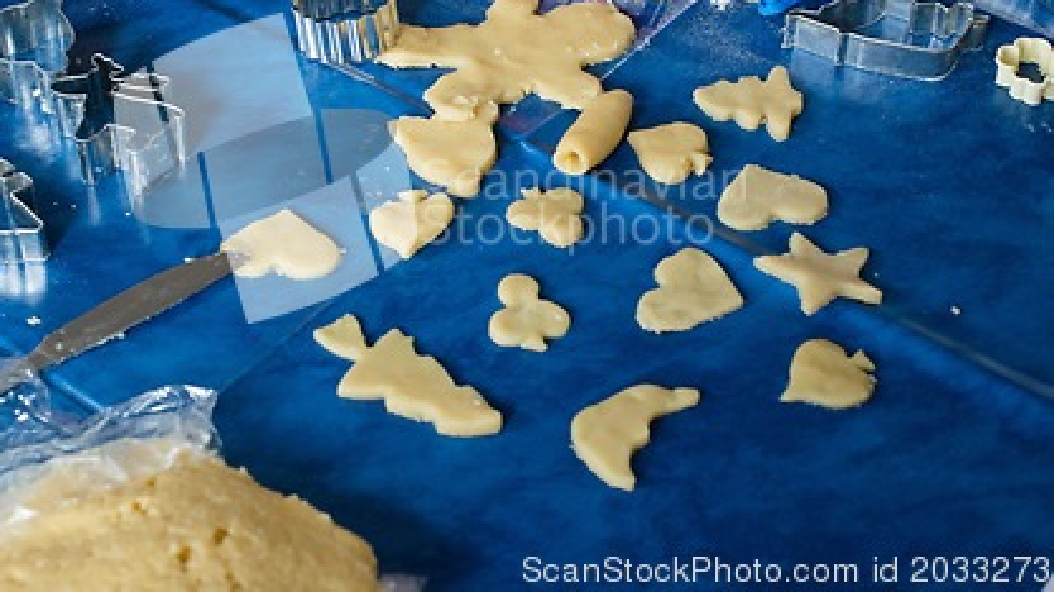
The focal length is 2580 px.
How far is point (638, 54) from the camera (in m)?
1.48
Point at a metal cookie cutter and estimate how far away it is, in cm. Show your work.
Position in the image: (888, 34)
Endpoints: (784, 31), (984, 34)
Apparent span = sqrt((984 - 784)**2 + (34 - 31)**2) = 200 px
Real span ~ 11.4 cm
Depth = focal length * real span / apparent span = 2580 * 11.4 / 200 = 147.1 cm
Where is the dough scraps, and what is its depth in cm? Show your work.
Position in the image: (514, 54)
Endpoints: (380, 61), (635, 34)
Apparent span = sqrt((635 - 380)**2 + (61 - 34)**2) = 256 px
Real span ~ 14.7 cm
Depth = focal length * real span / apparent span = 2580 * 14.7 / 256 = 148.1 cm
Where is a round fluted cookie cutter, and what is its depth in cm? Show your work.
Position in the image: (345, 16)
Endpoints: (296, 26), (395, 6)
Apparent span = sqrt((395 - 296)**2 + (26 - 6)**2) = 101 px
Real span ~ 5.8 cm
Depth = focal length * real span / apparent span = 2580 * 5.8 / 101 = 148.2 cm
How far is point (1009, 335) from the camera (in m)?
1.30
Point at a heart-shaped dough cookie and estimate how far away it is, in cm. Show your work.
Position in the image: (688, 294)
Endpoints: (638, 314), (726, 277)
Apparent span = sqrt((726 - 638)**2 + (314 - 277)**2) = 95 px
Real span ~ 4.9 cm
Depth = focal length * real span / apparent span = 2580 * 4.9 / 95 = 133.1 cm
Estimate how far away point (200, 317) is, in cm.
132.9
